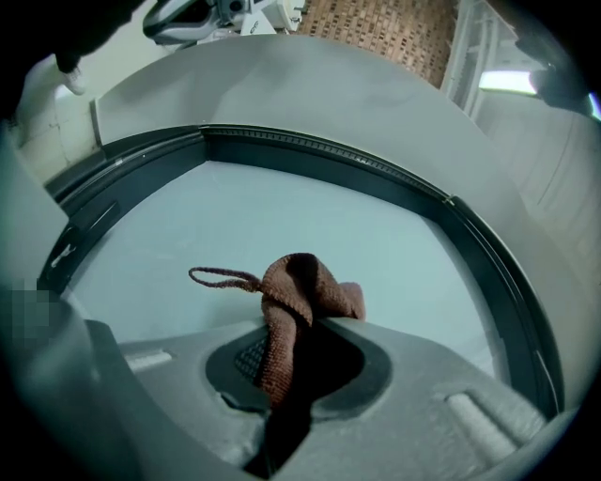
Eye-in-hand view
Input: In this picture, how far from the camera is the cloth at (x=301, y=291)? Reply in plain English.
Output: The cloth at (x=301, y=291) lies at roughly 9.7 centimetres from the camera.
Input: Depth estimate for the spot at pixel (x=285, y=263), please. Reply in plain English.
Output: The estimated depth of the spot at pixel (x=285, y=263) from the camera is 10.3 centimetres.
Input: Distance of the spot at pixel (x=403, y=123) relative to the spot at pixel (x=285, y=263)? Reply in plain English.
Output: The estimated distance from the spot at pixel (x=403, y=123) to the spot at pixel (x=285, y=263) is 49.2 centimetres.
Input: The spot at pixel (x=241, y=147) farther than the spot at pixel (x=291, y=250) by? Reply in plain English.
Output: How much farther the spot at pixel (x=241, y=147) is than the spot at pixel (x=291, y=250) from the camera: 13.8 centimetres.
